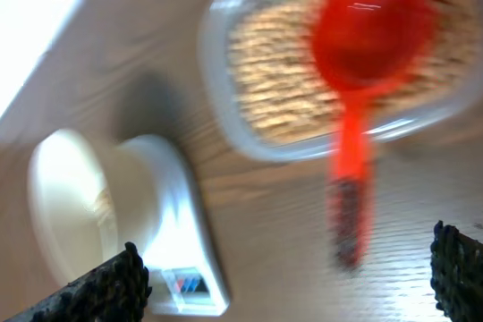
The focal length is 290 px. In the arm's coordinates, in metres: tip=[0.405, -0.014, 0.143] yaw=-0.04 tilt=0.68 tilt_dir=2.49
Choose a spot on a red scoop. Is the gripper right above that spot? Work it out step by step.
Red scoop: pixel (366, 48)
Going straight down, the gripper lands at: (352, 219)
Error right in the image ≈ 0.001 m
Error up in the image ≈ 0.092 m
Image right, in the arm's axes = (cos(yaw), sin(yaw)) = (cos(-0.04), sin(-0.04)) = (0.999, -0.040)
Image up, in the arm's axes = (-sin(yaw), cos(yaw)) = (0.040, 0.999)
Move = error right * image right + error up * image up = 0.001 * (0.999, -0.040) + 0.092 * (0.040, 0.999) = (0.005, 0.092) m
Target = tip + move = (0.405, -0.014) + (0.005, 0.092) = (0.410, 0.078) m
Distance to move = sqrt(0.005^2 + 0.092^2) = 0.092 m
Lined up (within 0.02 m)? 0.092 >= 0.02, so no
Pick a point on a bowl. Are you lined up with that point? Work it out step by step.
Bowl: pixel (62, 201)
Going straight down, the gripper lands at: (352, 219)
Error right in the image ≈ -0.359 m
Error up in the image ≈ -0.034 m (measured parallel to the ground, though from here the point appears above the landing spot)
Image right, in the arm's axes = (cos(yaw), sin(yaw)) = (cos(-0.04), sin(-0.04)) = (0.999, -0.040)
Image up, in the arm's axes = (-sin(yaw), cos(yaw)) = (0.040, 0.999)
Move = error right * image right + error up * image up = -0.359 * (0.999, -0.040) + (-0.034) * (0.040, 0.999) = (-0.360, -0.020) m
Target = tip + move = (0.405, -0.014) + (-0.360, -0.020) = (0.045, -0.034) m
Distance to move = sqrt((-0.360)^2 + (-0.020)^2) = 0.361 m
Lined up (within 0.02 m)? 0.361 >= 0.02, so no
